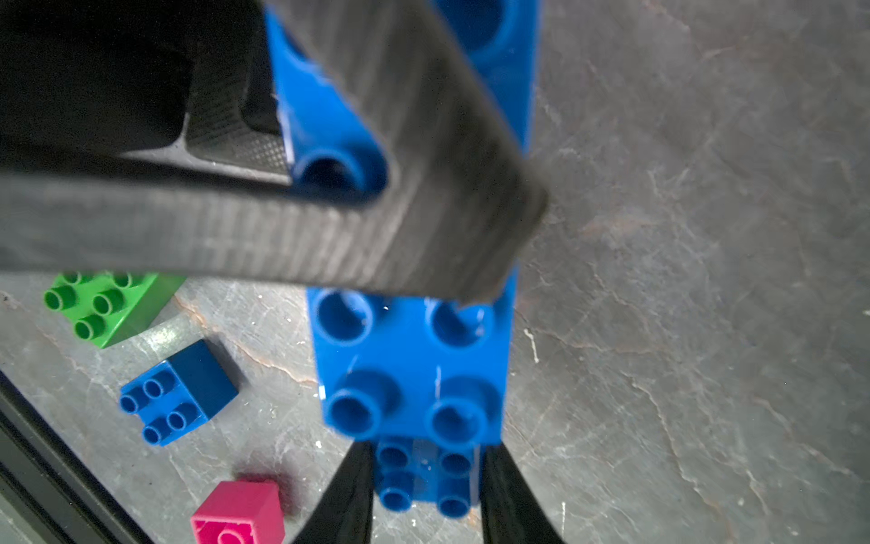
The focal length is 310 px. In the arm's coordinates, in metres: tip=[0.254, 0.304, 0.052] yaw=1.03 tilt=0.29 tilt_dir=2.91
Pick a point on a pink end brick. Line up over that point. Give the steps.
Pink end brick: pixel (240, 516)
Where the gripper would land: (428, 445)
Error right in the picture ≈ -0.089 m
Error up in the picture ≈ -0.063 m
Picture right, in the arm's axes = (cos(yaw), sin(yaw)) = (cos(1.03), sin(1.03)) = (0.515, 0.857)
Picture up, in the arm's axes = (-sin(yaw), cos(yaw)) = (-0.857, 0.515)
Move = error right * picture right + error up * picture up = -0.089 * (0.515, 0.857) + (-0.063) * (-0.857, 0.515) = (0.008, -0.109) m
New position = tip + move = (0.254, 0.304) + (0.008, -0.109) = (0.262, 0.195) m
Distance to move = sqrt(0.008^2 + (-0.109)^2) = 0.109 m
Already lined up (within 0.02 m)? 0.109 >= 0.02, so no
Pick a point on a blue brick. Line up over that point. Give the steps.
Blue brick: pixel (186, 390)
Where the gripper would land: (428, 445)
Error right in the picture ≈ -0.109 m
Error up in the picture ≈ -0.005 m (as if seen from straight overhead; perspective puts the point's pixel above the landing spot)
Picture right, in the arm's axes = (cos(yaw), sin(yaw)) = (cos(1.03), sin(1.03)) = (0.515, 0.857)
Picture up, in the arm's axes = (-sin(yaw), cos(yaw)) = (-0.857, 0.515)
Move = error right * picture right + error up * picture up = -0.109 * (0.515, 0.857) + (-0.005) * (-0.857, 0.515) = (-0.052, -0.096) m
New position = tip + move = (0.254, 0.304) + (-0.052, -0.096) = (0.202, 0.208) m
Distance to move = sqrt((-0.052)^2 + (-0.096)^2) = 0.109 m
Already lined up (within 0.02 m)? 0.109 >= 0.02, so no
